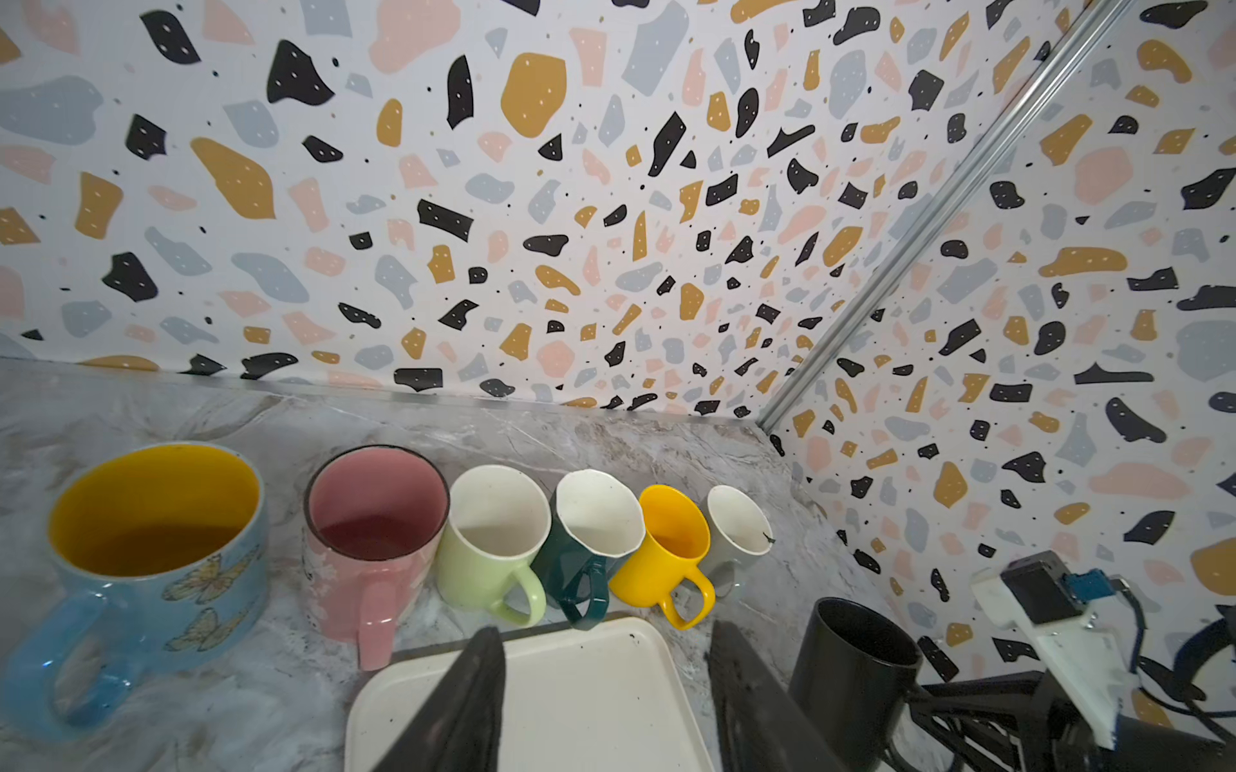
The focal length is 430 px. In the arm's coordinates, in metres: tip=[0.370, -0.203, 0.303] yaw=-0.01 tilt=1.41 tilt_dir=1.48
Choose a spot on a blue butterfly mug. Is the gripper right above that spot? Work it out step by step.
Blue butterfly mug: at (156, 526)
Where the gripper would land: below the image
Offset right in the image ≈ -0.202 m
Offset up in the image ≈ 0.135 m
Image right, in the arm's axes = (cos(yaw), sin(yaw)) = (cos(-0.01), sin(-0.01)) = (1.000, -0.010)
Image up, in the arm's axes = (-sin(yaw), cos(yaw)) = (0.010, 1.000)
Move = offset right × image right + offset up × image up = -0.202 × (1.000, -0.010) + 0.135 × (0.010, 1.000) = (-0.201, 0.137) m
Target = tip + move = (0.370, -0.203) + (-0.201, 0.137) = (0.169, -0.066) m
Length of the move = √((-0.201)² + 0.137²) = 0.243 m
Lined up (within 0.02 m)? 0.243 ≥ 0.02, so no
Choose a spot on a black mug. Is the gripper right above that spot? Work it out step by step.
Black mug: at (860, 661)
Where the gripper would land: below the image
Offset right in the image ≈ 0.287 m
Offset up in the image ≈ 0.112 m
Image right, in the arm's axes = (cos(yaw), sin(yaw)) = (cos(-0.01), sin(-0.01)) = (1.000, -0.010)
Image up, in the arm's axes = (-sin(yaw), cos(yaw)) = (0.010, 1.000)
Move = offset right × image right + offset up × image up = 0.287 × (1.000, -0.010) + 0.112 × (0.010, 1.000) = (0.288, 0.109) m
Target = tip + move = (0.370, -0.203) + (0.288, 0.109) = (0.658, -0.094) m
Length of the move = √(0.288² + 0.109²) = 0.308 m
Lined up (within 0.02 m)? 0.308 ≥ 0.02, so no
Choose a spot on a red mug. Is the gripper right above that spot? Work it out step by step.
Red mug: at (380, 494)
Where the gripper would land: below the image
Offset right in the image ≈ -0.091 m
Offset up in the image ≈ 0.185 m
Image right, in the arm's axes = (cos(yaw), sin(yaw)) = (cos(-0.01), sin(-0.01)) = (1.000, -0.010)
Image up, in the arm's axes = (-sin(yaw), cos(yaw)) = (0.010, 1.000)
Move = offset right × image right + offset up × image up = -0.091 × (1.000, -0.010) + 0.185 × (0.010, 1.000) = (-0.089, 0.186) m
Target = tip + move = (0.370, -0.203) + (-0.089, 0.186) = (0.281, -0.017) m
Length of the move = √((-0.089)² + 0.186²) = 0.206 m
Lined up (within 0.02 m)? 0.206 ≥ 0.02, so no
